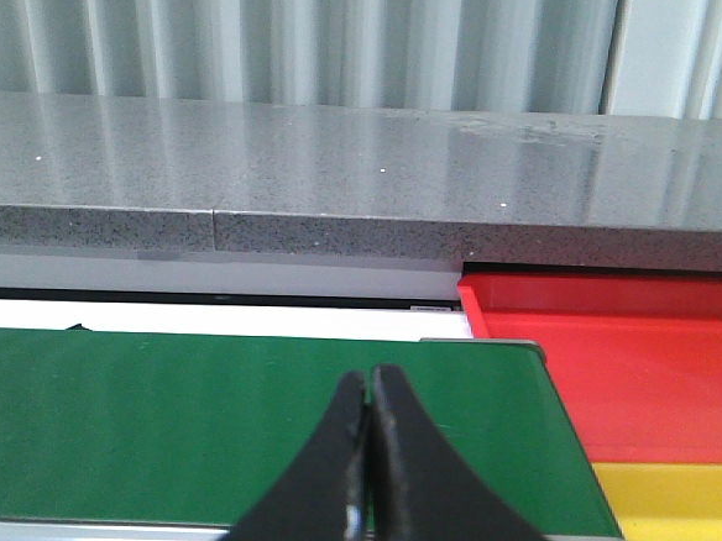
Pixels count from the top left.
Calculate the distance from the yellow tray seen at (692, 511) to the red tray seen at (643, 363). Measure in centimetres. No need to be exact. 16 centimetres or so.
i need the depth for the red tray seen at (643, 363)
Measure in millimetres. Roughly 491 millimetres from the viewpoint.
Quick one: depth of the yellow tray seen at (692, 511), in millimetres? Maybe 344 millimetres.
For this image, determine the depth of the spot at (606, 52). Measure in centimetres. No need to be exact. Close to 97 centimetres.
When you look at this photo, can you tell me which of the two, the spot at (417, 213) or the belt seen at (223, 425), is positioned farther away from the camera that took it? The spot at (417, 213) sits farther back.
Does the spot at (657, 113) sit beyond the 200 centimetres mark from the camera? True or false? False.
